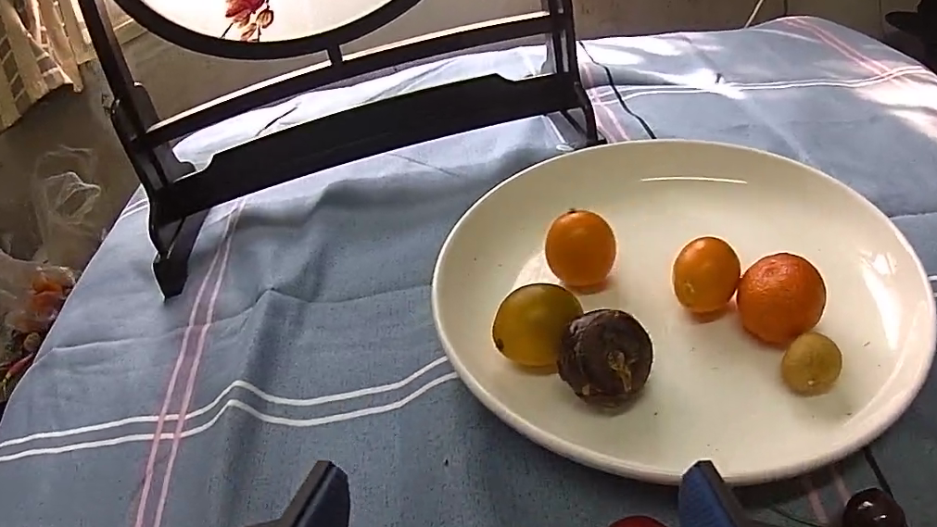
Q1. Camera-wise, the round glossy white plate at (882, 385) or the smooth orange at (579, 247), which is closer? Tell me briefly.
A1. Should be the round glossy white plate.

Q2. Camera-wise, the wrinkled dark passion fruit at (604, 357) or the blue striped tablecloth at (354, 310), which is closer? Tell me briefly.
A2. Should be the wrinkled dark passion fruit.

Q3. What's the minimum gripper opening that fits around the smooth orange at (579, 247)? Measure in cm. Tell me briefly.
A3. 3.7 cm or so.

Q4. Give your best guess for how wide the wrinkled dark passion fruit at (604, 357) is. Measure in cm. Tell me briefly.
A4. Looks like 4.1 cm.

